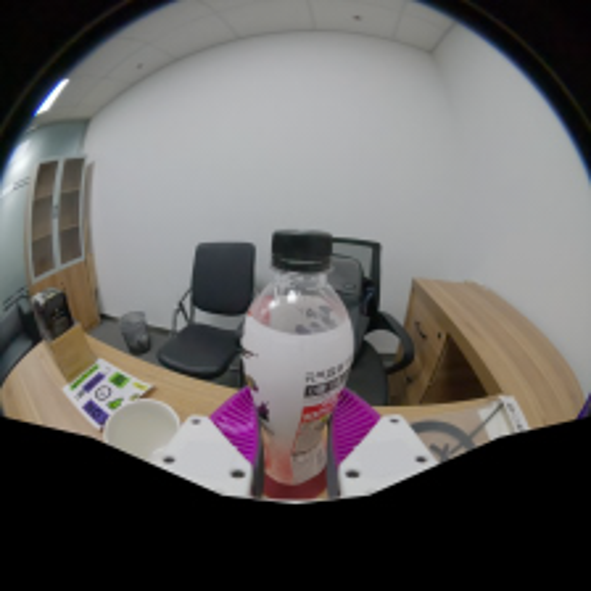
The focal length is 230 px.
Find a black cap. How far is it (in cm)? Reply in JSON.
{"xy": [299, 257], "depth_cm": 8.9}
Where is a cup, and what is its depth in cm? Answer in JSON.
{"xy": [141, 428], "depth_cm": 17.7}
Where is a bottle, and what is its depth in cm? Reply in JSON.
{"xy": [299, 333], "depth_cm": 8.7}
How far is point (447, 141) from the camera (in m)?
0.95
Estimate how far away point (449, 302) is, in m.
0.69
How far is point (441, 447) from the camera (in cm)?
20.3
